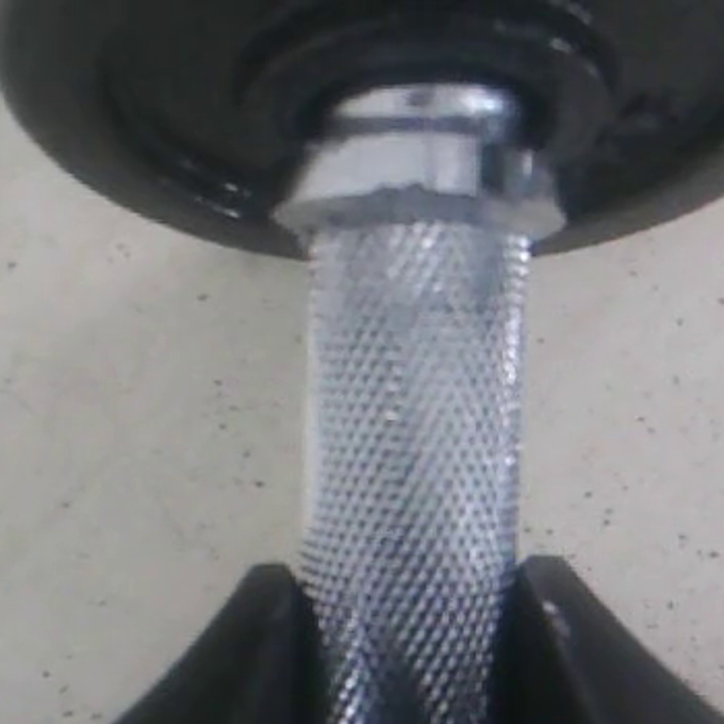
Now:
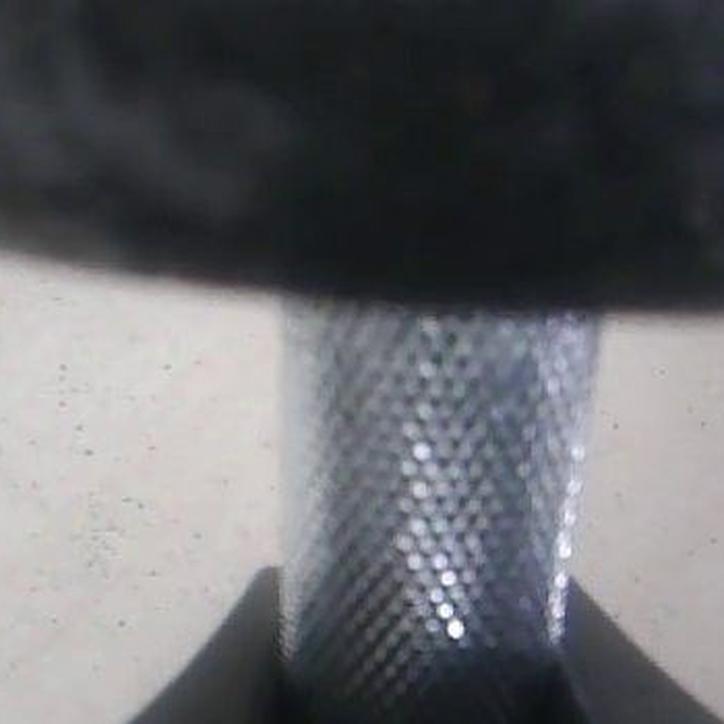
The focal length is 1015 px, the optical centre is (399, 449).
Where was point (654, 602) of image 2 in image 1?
out of view
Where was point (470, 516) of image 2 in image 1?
moved
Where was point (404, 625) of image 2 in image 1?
moved
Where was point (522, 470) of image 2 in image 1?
moved
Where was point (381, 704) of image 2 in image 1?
moved
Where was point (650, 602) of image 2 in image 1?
out of view
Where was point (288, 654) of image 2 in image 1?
on the gripper
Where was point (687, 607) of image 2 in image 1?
out of view
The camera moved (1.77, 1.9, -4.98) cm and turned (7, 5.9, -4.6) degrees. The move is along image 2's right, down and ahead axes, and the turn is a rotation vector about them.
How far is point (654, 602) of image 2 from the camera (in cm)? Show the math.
Same point in image 1: out of view, so can't triangulate
Depth by eye ≈ 20.8 cm
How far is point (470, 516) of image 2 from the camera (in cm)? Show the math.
Same point in image 1: it moved, so can't triangulate
Depth by eye ≈ 8.9 cm
